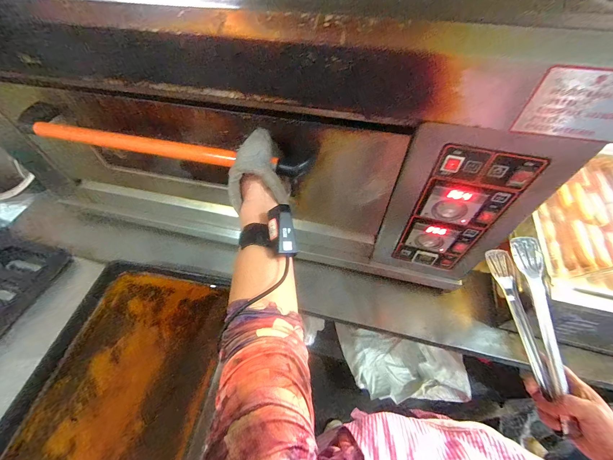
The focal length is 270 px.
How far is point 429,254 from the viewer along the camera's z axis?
661 mm

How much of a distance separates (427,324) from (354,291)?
217mm

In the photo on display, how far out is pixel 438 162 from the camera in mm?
457

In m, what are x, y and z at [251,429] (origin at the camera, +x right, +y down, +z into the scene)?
(-0.044, 0.160, 0.216)

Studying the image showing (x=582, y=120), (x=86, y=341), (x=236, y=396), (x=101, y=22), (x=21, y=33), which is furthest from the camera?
(x=86, y=341)

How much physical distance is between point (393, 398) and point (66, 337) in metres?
1.084

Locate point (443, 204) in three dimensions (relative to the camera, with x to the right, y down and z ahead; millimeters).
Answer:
(262, -48, 515)

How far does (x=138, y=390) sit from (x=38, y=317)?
0.407 meters

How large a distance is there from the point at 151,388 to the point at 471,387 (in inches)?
43.26

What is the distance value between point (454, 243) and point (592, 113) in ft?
1.053

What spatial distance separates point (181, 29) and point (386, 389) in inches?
48.94

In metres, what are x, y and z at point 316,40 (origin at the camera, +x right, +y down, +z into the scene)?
(0.013, -0.237, 0.337)

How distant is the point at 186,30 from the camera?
0.371 meters

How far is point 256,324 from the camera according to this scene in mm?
322

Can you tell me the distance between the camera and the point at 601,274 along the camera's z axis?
1.972 feet

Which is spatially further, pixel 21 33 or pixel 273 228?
pixel 21 33

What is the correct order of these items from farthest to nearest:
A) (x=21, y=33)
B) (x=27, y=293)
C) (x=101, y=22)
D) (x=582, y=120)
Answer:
(x=27, y=293) > (x=21, y=33) > (x=101, y=22) > (x=582, y=120)

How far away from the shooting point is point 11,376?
27.21 inches

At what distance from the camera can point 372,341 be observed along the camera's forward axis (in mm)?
1133

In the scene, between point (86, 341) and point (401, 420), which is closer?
point (401, 420)

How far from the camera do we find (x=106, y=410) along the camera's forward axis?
605 millimetres

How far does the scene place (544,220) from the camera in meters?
0.686

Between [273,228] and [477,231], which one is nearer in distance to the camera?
[273,228]
